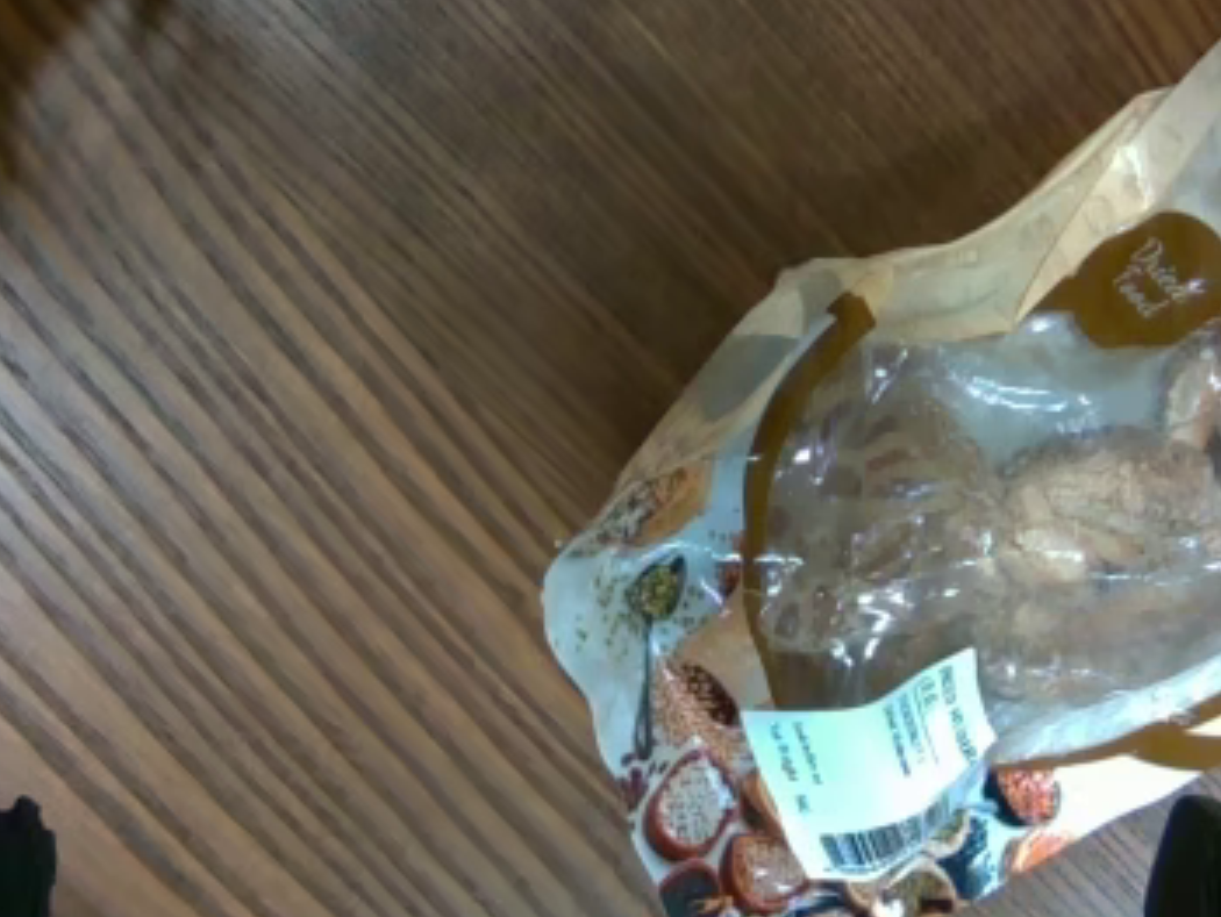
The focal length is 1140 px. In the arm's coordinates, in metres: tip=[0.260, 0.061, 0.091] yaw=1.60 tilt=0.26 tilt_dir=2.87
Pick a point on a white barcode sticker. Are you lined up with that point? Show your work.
White barcode sticker: at (870, 768)
Spot straight below the gripper: (548, 603)
Offset right in the picture: about 0.052 m
Offset up in the picture: about -0.032 m
Picture right, in the arm's axes = (cos(yaw), sin(yaw)) = (cos(1.60), sin(1.60)) = (-0.029, 1.000)
Picture up, in the arm's axes = (-sin(yaw), cos(yaw)) = (-1.000, -0.029)
Move = offset right * picture right + offset up * picture up = 0.052 * (-0.029, 1.000) + (-0.032) * (-1.000, -0.029) = (0.030, 0.053) m
Target = tip + move = (0.260, 0.061) + (0.030, 0.053) = (0.290, 0.114) m
Length of the move = sqrt(0.030^2 + 0.053^2) = 0.061 m
Lined up (within 0.02 m)? 0.061 >= 0.02, so no
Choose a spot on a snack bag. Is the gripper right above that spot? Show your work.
Snack bag: at (1100, 465)
Spot straight below the gripper: (548, 603)
Offset right in the picture: about 0.083 m
Offset up in the picture: about 0.019 m
Picture right, in the arm's axes = (cos(yaw), sin(yaw)) = (cos(1.60), sin(1.60)) = (-0.029, 1.000)
Picture up, in the arm's axes = (-sin(yaw), cos(yaw)) = (-1.000, -0.029)
Move = offset right * picture right + offset up * picture up = 0.083 * (-0.029, 1.000) + 0.019 * (-1.000, -0.029) = (-0.021, 0.082) m
Target = tip + move = (0.260, 0.061) + (-0.021, 0.082) = (0.239, 0.143) m
Length of the move = sqrt((-0.021)^2 + 0.082^2) = 0.085 m
Lined up (within 0.02 m)? 0.085 >= 0.02, so no
